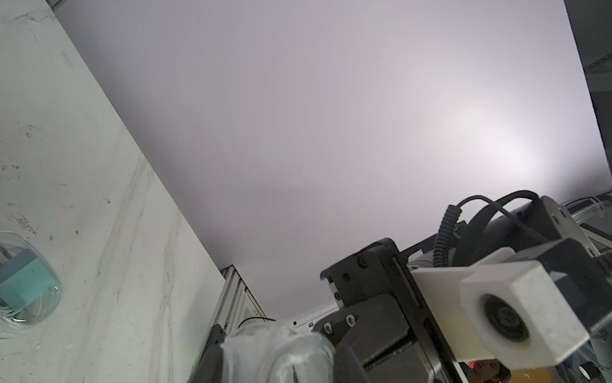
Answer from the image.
(1) Nearer to camera: the spot at (428, 10), or the spot at (49, 187)?
Solution: The spot at (49, 187)
(2) Is the gap between the camera and the spot at (5, 40) smaller than 40 inches?
Solution: Yes
(3) depth from camera for the spot at (224, 165)
Solution: 30.5 inches
(4) Tell me whether the spot at (22, 12) is closer to the camera than the spot at (568, 191).
Solution: Yes
(5) Compute the depth of the spot at (184, 294) in camera coordinates.
Solution: 23.7 inches
(6) Distance from the spot at (224, 165) to the spot at (49, 187)?
Solution: 15.4 inches
